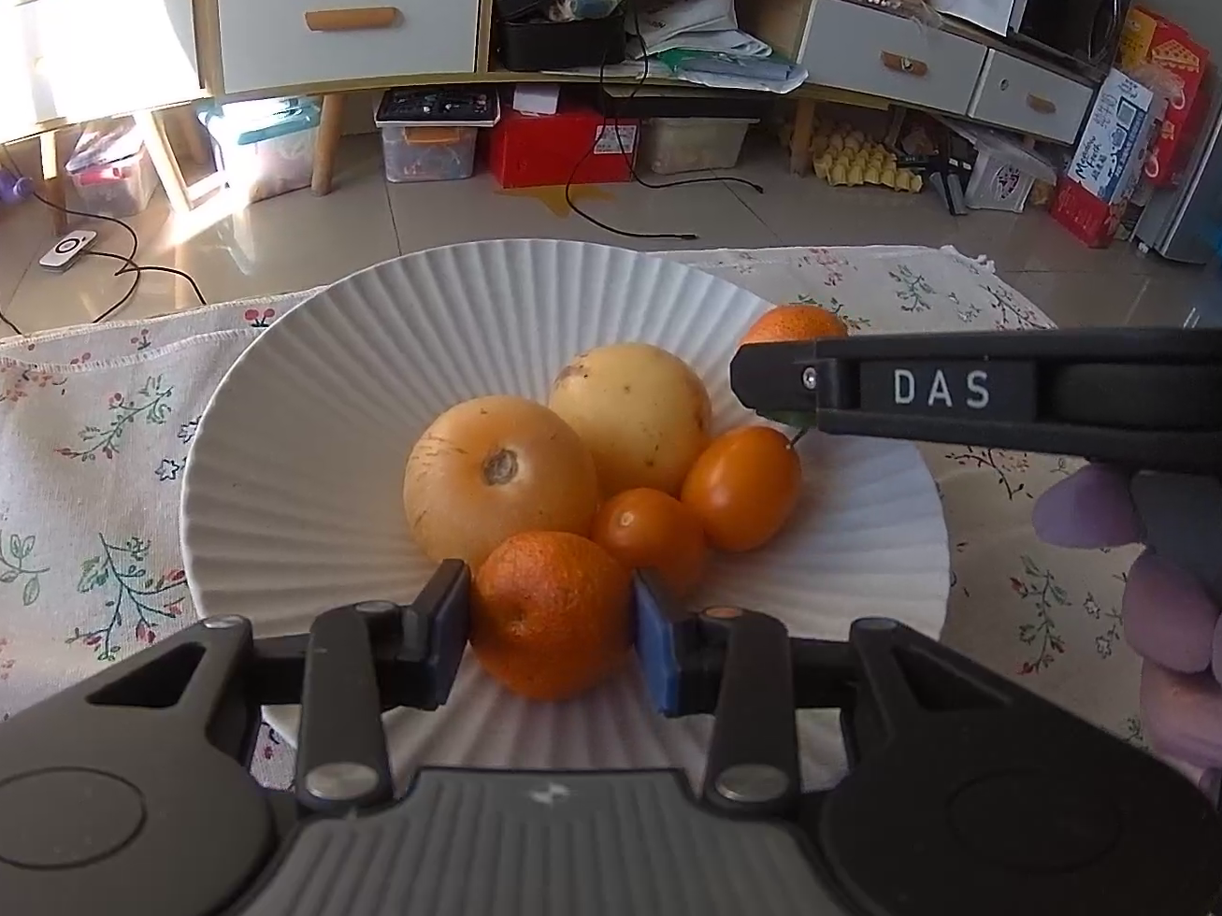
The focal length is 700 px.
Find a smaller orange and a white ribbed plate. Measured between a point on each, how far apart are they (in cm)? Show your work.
Smaller orange: pixel (640, 528), depth ~ 16.9 cm
White ribbed plate: pixel (292, 511), depth ~ 17.3 cm
Gap across the image ~ 9.0 cm
Depth gap = 17.3 - 16.9 = 0.4 cm
Total distance = sqrt(gap across the image**2 + depth gap**2) = sqrt(9.0**2 + 0.4**2) = 9.0 cm
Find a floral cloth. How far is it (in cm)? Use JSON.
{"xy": [1, 490], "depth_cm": 19.4}
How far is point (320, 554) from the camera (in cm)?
16.8
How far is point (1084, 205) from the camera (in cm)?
130.5
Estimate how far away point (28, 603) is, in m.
0.172
